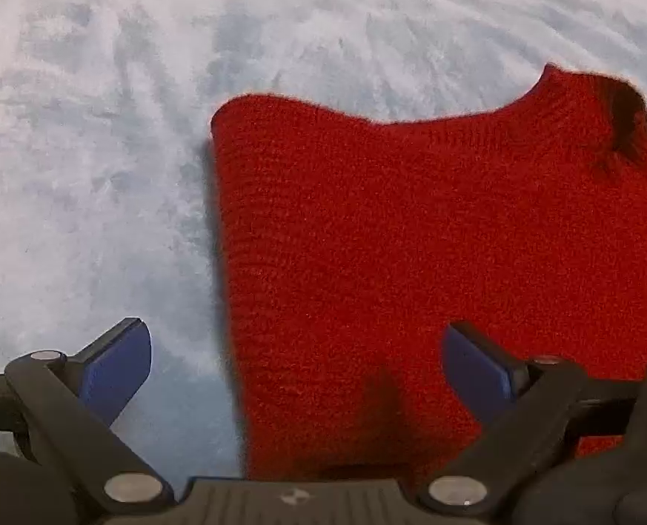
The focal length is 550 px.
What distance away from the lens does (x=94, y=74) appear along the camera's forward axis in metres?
0.295

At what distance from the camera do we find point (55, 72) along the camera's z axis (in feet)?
0.949

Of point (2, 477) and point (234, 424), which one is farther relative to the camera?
point (234, 424)

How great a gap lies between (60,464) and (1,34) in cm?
34.3

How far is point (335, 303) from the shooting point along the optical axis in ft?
0.705

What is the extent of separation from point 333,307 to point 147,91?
0.585 ft

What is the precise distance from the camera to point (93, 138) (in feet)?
0.886

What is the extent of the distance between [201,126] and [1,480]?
0.256 meters

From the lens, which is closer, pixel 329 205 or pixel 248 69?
pixel 329 205

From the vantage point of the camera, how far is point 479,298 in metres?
0.231

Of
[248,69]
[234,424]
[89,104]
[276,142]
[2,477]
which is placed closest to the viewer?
[2,477]

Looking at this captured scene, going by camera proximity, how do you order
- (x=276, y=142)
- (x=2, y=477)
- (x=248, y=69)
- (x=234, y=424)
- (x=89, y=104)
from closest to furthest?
(x=2, y=477) < (x=234, y=424) < (x=276, y=142) < (x=89, y=104) < (x=248, y=69)

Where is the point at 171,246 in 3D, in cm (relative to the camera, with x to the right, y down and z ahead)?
(-7.0, -0.7, 24.8)

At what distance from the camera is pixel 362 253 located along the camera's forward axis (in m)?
0.227

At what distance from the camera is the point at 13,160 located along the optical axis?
0.251 metres

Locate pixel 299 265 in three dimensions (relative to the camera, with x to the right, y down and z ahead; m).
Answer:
(-0.010, 0.001, 0.218)

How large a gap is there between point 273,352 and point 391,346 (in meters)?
0.045

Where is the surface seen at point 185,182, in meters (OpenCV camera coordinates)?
(-0.069, -0.040, 0.269)

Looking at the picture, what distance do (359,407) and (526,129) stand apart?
0.197 metres

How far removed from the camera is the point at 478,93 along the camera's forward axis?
362 millimetres

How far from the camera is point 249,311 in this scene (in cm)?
21.0

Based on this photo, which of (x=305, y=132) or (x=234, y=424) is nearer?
(x=234, y=424)

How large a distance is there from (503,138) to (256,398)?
0.199 meters
